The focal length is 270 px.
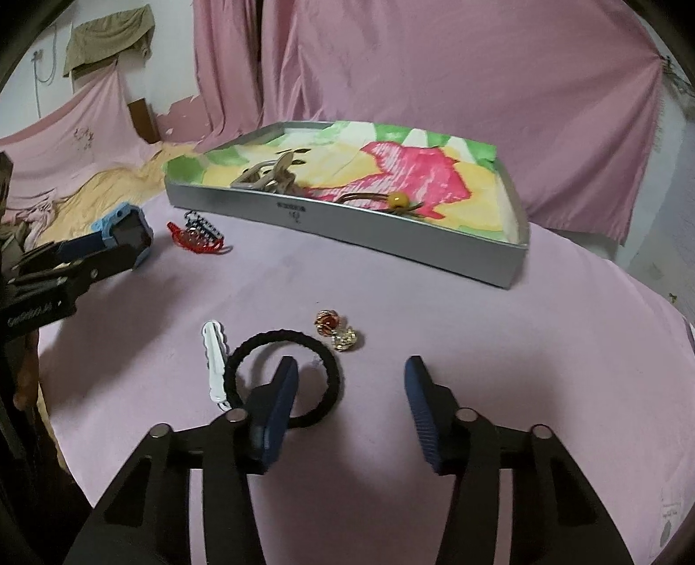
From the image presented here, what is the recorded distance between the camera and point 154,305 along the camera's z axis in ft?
0.512

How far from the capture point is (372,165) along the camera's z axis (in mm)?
313

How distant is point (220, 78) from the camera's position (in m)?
1.149

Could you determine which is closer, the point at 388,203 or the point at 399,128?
the point at 388,203

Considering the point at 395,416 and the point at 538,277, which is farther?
the point at 538,277

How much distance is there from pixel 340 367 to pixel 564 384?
0.140 meters

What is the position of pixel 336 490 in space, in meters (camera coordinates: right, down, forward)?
(-0.005, 0.088, 0.089)

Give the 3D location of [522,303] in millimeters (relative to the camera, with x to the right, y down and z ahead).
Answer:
(124, 14, 162)

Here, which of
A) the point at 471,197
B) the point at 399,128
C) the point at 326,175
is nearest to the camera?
the point at 471,197

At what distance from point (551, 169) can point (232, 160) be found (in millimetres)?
958

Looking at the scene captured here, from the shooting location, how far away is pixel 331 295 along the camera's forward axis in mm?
166

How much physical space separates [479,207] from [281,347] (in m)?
0.229

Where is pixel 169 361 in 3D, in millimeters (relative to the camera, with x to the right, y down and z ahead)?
(-104, 45, 128)

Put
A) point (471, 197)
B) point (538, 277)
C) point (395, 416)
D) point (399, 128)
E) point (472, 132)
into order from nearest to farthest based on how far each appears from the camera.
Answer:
point (395, 416)
point (538, 277)
point (471, 197)
point (399, 128)
point (472, 132)

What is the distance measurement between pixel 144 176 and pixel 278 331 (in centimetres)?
182.2

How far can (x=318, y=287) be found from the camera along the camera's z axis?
17.0 cm

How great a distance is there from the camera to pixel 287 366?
103mm

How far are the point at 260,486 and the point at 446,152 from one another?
392mm

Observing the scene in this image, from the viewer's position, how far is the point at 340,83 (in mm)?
785

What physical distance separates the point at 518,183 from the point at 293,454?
101.1 cm

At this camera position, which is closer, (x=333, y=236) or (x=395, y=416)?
(x=395, y=416)

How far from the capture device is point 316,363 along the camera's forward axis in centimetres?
13.4

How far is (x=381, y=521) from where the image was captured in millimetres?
79
